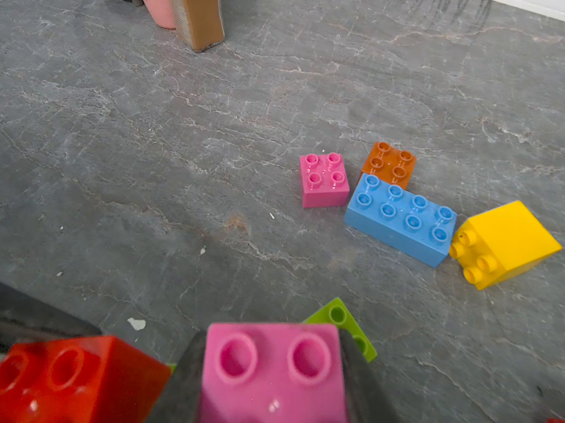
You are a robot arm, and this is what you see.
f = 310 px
Say someone nudges the blue brick @ column 392, row 214 straight toward the middle of the picture. Would it slide right or left? left
Suppose a light puff of air blows the pink square brick @ column 271, row 379 slightly toward the camera's left. Do the pink square brick @ column 271, row 379 and the yellow brick @ column 501, row 243 end up closer together or further apart? further apart
Scanning the image from left to right, is the pink square brick @ column 271, row 379 passed before the yellow brick @ column 501, row 243? yes
Which is nearer to bumping into the bottom border of the picture: the pink square brick @ column 271, row 379 or the blue brick @ column 392, row 214? the pink square brick
